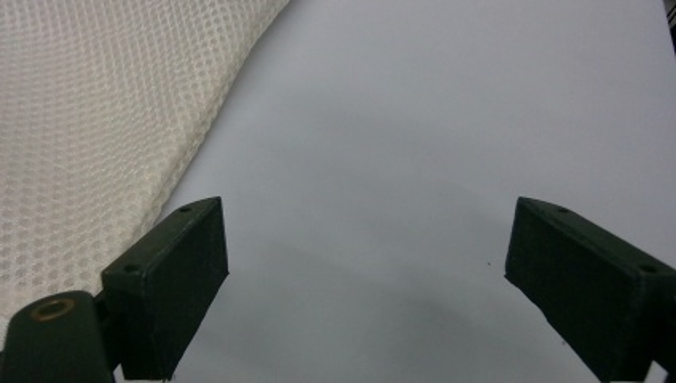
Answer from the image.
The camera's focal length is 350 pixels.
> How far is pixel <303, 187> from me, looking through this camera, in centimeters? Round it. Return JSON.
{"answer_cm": 14}
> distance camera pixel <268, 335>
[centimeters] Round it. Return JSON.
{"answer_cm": 11}
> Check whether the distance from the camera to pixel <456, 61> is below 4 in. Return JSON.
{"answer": false}
